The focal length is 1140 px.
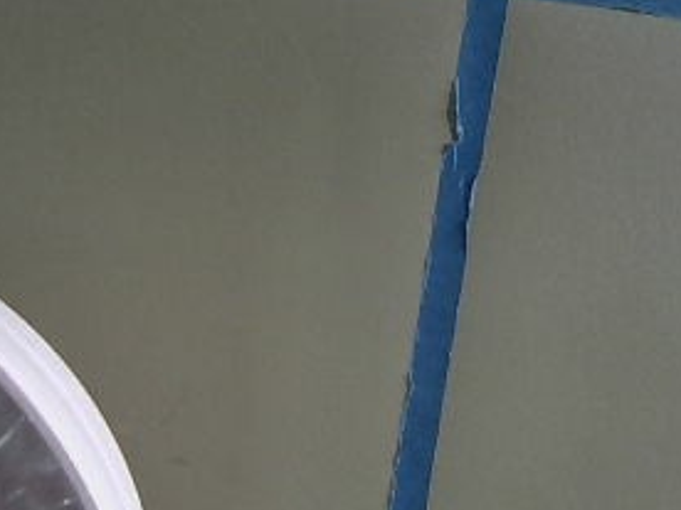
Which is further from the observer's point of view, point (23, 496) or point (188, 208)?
point (188, 208)

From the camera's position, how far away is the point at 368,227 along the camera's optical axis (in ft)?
0.987

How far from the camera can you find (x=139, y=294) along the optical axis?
0.308 metres

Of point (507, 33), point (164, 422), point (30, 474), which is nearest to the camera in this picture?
point (30, 474)

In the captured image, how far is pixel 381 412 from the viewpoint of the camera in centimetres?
30.7

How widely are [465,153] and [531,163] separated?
1.8 centimetres

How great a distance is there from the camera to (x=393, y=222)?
300 mm

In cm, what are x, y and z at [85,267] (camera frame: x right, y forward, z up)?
(-6.8, 30.9, -0.3)

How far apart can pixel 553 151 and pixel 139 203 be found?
4.32 inches

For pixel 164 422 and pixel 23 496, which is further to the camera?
pixel 164 422

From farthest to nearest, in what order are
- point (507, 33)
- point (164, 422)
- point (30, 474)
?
point (164, 422) → point (507, 33) → point (30, 474)

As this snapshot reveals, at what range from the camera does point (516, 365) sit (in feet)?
0.992

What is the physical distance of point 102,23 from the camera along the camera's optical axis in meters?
0.299

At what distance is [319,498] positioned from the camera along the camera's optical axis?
12.28 inches

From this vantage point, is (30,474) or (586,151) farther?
(586,151)

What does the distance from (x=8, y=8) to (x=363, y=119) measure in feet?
0.314

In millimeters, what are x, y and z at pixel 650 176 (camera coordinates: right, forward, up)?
(81, 293, 21)

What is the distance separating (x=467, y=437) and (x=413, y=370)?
0.077 feet

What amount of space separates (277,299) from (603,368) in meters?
0.089

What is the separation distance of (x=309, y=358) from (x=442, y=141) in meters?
0.068

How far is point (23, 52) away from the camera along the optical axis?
302 mm

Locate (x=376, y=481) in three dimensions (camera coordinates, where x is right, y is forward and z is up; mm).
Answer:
(10, 310, -62)

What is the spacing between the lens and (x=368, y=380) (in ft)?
1.005
